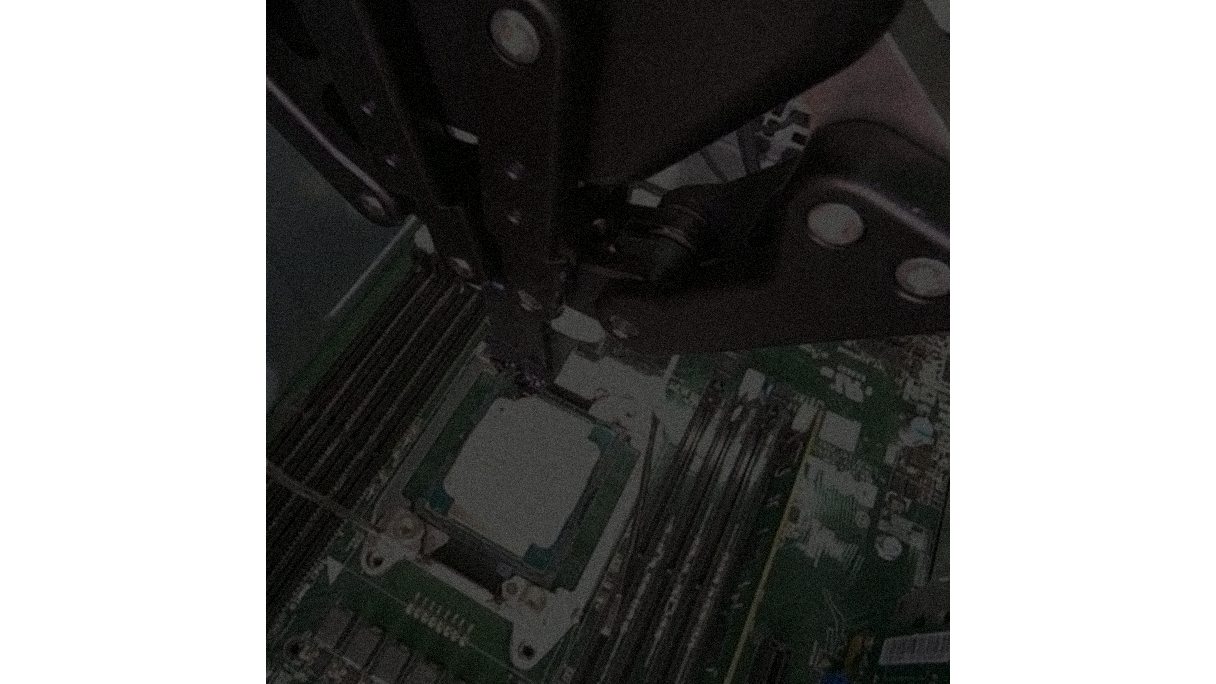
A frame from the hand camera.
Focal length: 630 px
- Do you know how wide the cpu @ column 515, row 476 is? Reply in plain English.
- About 1.7 inches, judging by the image.
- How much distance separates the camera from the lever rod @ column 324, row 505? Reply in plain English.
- I'd estimate 8.0 inches.
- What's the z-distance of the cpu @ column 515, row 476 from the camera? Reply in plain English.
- It's about 8.2 inches away.
